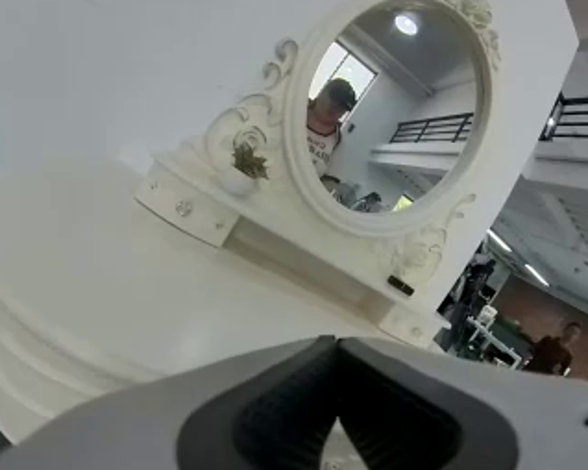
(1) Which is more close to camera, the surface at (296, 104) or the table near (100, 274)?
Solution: table near (100, 274)
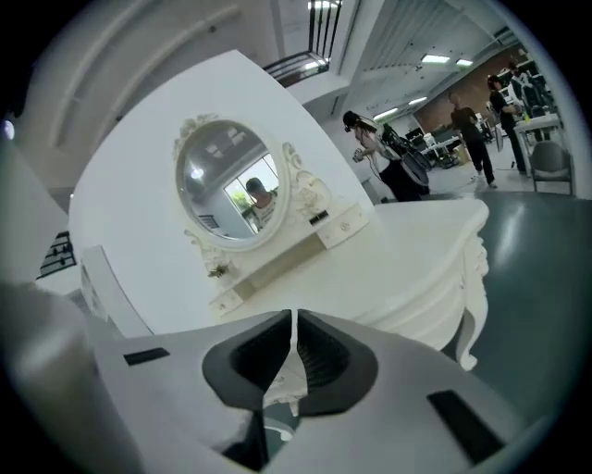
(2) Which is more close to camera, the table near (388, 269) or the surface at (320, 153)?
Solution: table near (388, 269)
